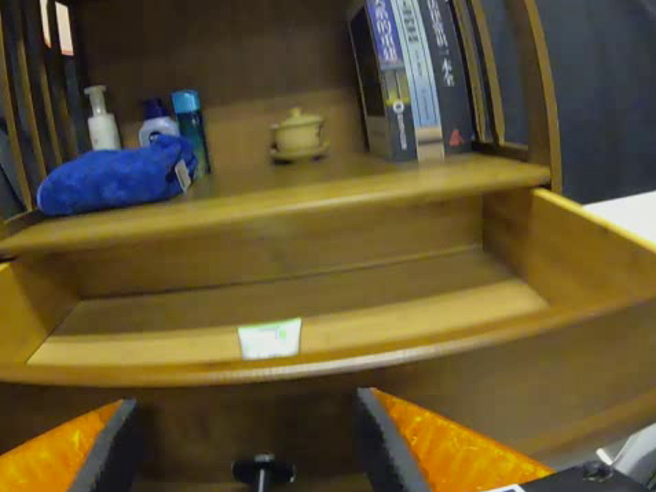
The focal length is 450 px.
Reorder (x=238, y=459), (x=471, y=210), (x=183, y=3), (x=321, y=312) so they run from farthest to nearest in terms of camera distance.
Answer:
(x=183, y=3), (x=471, y=210), (x=321, y=312), (x=238, y=459)

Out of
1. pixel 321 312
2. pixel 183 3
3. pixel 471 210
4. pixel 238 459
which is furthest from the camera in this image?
pixel 183 3

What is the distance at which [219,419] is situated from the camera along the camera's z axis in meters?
0.15

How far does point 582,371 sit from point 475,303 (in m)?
0.26

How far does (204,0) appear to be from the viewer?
61.4 cm

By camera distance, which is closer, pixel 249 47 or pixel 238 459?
pixel 238 459

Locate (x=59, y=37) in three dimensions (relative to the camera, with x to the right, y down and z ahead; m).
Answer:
(-0.387, -0.361, 0.516)

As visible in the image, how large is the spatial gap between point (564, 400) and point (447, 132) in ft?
1.42

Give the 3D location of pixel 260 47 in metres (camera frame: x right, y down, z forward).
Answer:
(-0.097, -0.367, 0.656)

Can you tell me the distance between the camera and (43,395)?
0.14 metres

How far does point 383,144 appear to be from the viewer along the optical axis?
58.4 centimetres

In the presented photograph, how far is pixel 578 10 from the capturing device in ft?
3.18

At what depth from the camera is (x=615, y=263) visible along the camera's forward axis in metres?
0.28

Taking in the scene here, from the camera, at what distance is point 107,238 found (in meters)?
0.36

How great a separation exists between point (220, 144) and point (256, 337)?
43.0 cm

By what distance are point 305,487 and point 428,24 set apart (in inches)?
21.43

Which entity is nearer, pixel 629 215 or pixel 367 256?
pixel 367 256

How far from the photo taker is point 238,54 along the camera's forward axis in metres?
0.66

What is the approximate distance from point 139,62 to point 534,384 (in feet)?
2.42

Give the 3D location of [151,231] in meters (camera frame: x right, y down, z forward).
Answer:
(-0.149, -0.013, 0.363)

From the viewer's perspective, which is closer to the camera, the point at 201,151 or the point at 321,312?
the point at 321,312

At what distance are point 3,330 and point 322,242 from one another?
357 mm

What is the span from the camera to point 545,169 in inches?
15.48
